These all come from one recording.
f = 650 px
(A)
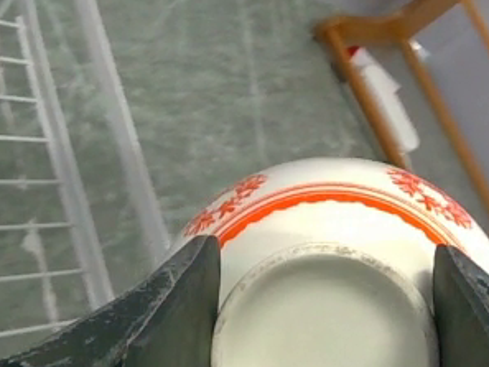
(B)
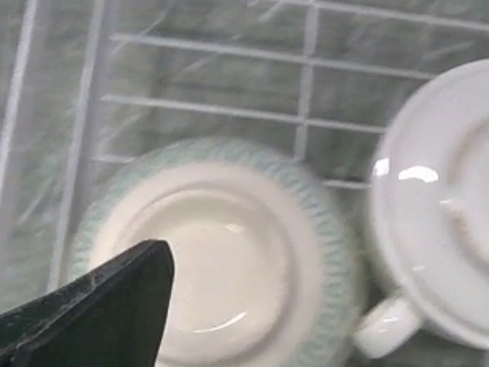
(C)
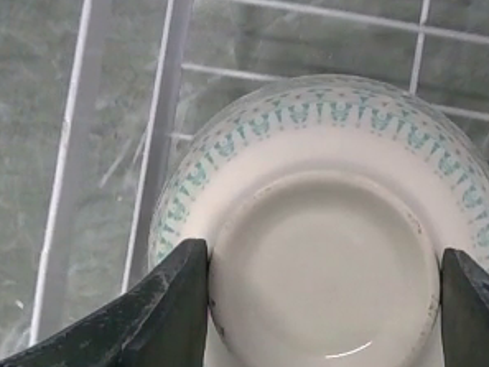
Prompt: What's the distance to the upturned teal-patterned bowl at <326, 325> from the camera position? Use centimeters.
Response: 14.5 cm

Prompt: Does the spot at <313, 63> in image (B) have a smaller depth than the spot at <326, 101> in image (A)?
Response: Yes

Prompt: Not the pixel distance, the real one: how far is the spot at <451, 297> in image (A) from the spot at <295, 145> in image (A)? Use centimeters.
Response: 48.0 cm

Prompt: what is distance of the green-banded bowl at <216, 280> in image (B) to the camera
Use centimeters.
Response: 19.7 cm

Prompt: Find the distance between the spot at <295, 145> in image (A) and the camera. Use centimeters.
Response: 59.9 cm

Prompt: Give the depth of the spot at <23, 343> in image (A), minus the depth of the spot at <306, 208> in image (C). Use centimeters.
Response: 21.6 cm

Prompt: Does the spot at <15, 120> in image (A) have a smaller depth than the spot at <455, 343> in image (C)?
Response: No

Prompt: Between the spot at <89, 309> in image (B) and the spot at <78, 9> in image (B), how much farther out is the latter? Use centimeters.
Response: 22.5 cm

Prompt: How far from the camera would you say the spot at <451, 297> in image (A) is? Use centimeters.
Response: 12.2 cm

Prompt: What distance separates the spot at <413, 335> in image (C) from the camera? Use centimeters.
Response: 14.1 cm

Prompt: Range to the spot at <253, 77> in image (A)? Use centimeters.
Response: 60.7 cm

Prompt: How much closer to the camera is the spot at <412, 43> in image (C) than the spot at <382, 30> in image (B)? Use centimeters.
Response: 5.8 cm

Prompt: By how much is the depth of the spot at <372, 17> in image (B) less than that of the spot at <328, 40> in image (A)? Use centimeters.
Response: 37.1 cm

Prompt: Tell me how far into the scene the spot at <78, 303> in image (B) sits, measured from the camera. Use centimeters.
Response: 10.8 cm

